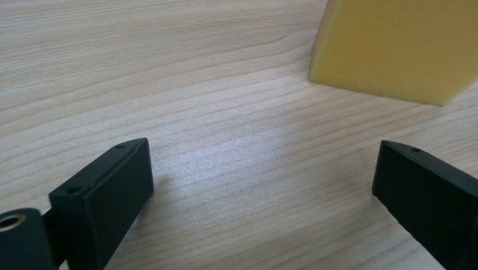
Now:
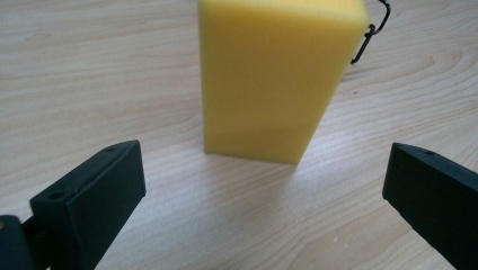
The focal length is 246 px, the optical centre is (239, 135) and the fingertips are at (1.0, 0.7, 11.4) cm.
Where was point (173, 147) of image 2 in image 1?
[266, 73]
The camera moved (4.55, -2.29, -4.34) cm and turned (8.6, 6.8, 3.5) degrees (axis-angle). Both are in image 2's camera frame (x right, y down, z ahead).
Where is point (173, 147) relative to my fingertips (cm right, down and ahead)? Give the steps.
Same point in image 1: (266, 73)
Lens distortion: small
Corrected for the turn = (266, 73) rotated by (-8.6, -6.8, -3.5) degrees = (234, 111)
Shift in x = 234 − 173 = 61 px
Pixels from centre = 234 − 239 = -5 px
Depth = (focal length × move right − pixels from centre × move ahead) ÷ shift = (246 × 4.55 − (-5) × (-4.34)) ÷ 61 = (1119.3 − 21.7) ÷ 61 = 1097.6 ÷ 61 = 18.0 cm
Right of the camera = (x − centre x) × depth ÷ focal length = (173 − 239) × 18.0 ÷ 246 = -4.8 cm
Down from the camera = (y − centre y) × depth ÷ focal length = (147 − 135) × 18.0 ÷ 246 = 0.9 cm
Offset = (right, down, depth) − fingertips = (-4.8, 0.9, 18.0) − (1.0, 0.7, 11.4) = (-5.8, 0.2, 6.6) cm
Between the fingers? no
